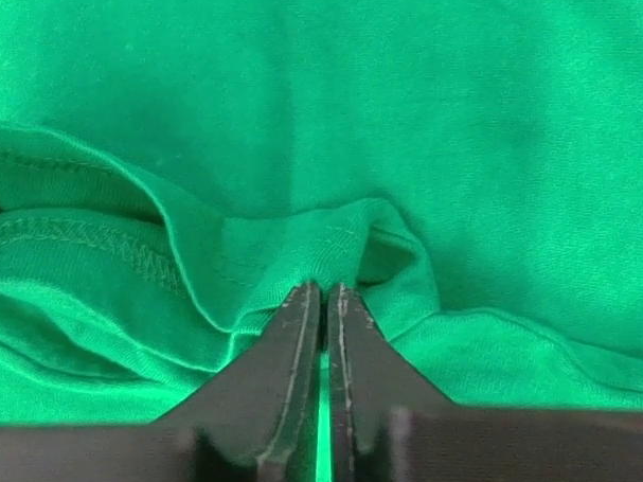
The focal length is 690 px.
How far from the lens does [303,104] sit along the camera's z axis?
182mm

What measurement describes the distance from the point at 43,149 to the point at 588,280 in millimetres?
127

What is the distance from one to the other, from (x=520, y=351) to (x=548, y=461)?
0.13 meters

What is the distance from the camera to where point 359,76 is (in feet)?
0.58

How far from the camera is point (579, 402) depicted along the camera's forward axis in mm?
156

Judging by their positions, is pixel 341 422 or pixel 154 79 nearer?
pixel 341 422

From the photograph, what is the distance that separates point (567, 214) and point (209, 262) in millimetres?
86

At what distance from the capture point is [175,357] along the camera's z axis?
15.7 cm

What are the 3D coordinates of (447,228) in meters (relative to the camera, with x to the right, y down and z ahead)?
(0.032, -0.003, 0.172)

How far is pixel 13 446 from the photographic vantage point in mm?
34

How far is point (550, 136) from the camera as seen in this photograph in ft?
0.53

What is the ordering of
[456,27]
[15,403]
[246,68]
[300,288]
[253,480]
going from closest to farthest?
1. [253,480]
2. [300,288]
3. [456,27]
4. [246,68]
5. [15,403]

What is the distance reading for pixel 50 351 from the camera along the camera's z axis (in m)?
0.21

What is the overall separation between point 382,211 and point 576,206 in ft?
0.15

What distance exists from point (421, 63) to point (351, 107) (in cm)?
2.1

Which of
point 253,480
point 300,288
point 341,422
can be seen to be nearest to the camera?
point 253,480

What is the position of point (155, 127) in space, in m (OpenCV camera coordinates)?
(-0.049, -0.033, 0.200)

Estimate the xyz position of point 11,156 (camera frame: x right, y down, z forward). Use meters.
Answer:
(-0.066, -0.018, 0.146)

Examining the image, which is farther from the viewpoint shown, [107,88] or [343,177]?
[107,88]

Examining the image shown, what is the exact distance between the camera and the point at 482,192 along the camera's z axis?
16.8 centimetres

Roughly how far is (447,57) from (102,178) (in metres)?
0.09

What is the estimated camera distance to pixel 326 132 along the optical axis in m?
0.18
